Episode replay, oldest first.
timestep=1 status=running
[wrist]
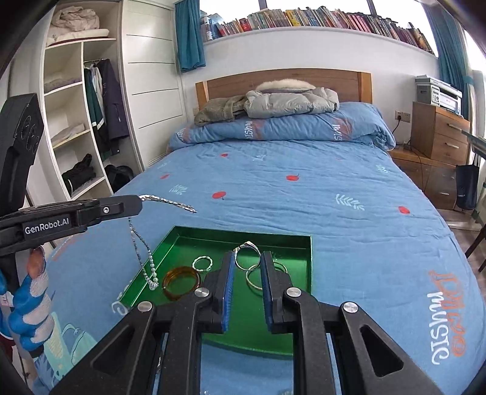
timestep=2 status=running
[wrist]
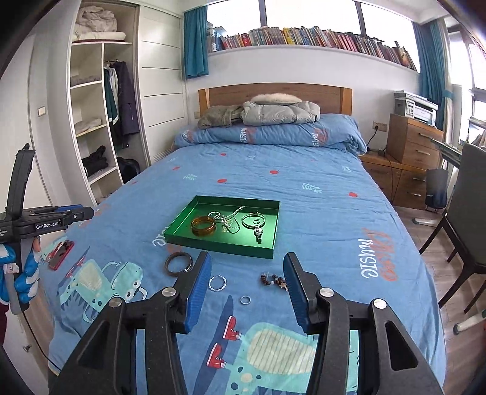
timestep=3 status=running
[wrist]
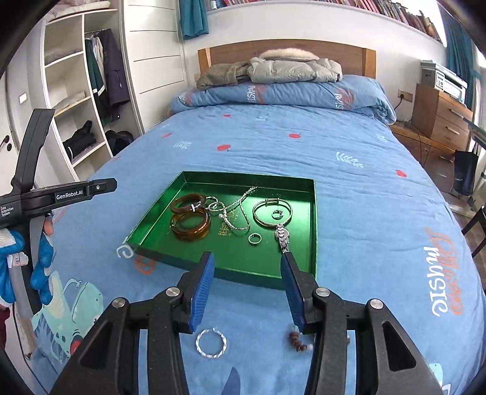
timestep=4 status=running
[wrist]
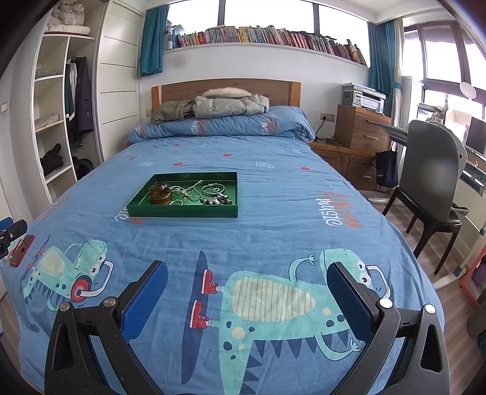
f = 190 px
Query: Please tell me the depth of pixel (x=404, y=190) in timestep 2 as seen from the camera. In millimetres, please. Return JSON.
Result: {"estimate_mm": 1289}
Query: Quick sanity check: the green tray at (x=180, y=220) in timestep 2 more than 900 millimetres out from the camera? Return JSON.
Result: {"estimate": false}
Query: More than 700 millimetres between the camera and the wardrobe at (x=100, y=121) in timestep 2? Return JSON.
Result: {"estimate": true}
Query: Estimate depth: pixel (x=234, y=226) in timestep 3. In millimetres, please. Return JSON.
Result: {"estimate_mm": 320}
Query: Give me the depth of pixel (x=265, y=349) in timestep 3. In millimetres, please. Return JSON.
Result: {"estimate_mm": 172}
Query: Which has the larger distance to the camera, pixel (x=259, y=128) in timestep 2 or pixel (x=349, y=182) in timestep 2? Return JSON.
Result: {"estimate": "pixel (x=259, y=128) in timestep 2"}
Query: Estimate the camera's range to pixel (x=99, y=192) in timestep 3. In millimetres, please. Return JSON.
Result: {"estimate_mm": 178}
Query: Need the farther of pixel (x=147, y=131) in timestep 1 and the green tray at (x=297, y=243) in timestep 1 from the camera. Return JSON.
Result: {"estimate": "pixel (x=147, y=131) in timestep 1"}
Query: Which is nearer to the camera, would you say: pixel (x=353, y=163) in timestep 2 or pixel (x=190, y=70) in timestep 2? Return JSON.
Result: {"estimate": "pixel (x=353, y=163) in timestep 2"}
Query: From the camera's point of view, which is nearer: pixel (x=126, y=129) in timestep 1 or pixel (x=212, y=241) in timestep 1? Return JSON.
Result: {"estimate": "pixel (x=212, y=241) in timestep 1"}
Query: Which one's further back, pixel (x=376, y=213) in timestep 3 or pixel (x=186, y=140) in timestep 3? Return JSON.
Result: {"estimate": "pixel (x=186, y=140) in timestep 3"}
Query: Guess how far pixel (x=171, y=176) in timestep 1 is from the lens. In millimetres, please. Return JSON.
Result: {"estimate_mm": 782}
